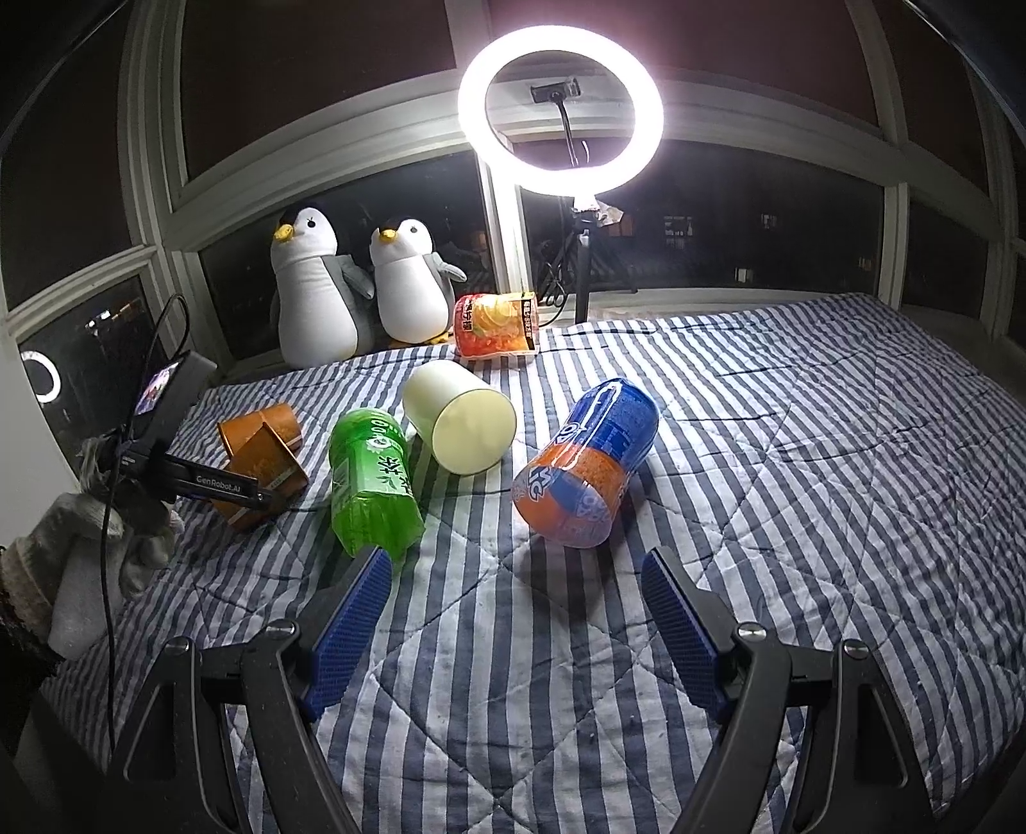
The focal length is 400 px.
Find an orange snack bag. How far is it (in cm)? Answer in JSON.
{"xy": [493, 325], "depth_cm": 46.1}
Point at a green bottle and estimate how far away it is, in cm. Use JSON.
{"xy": [372, 499], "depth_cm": 23.5}
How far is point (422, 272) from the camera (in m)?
0.56
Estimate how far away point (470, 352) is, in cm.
48.5
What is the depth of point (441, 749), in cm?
15.1
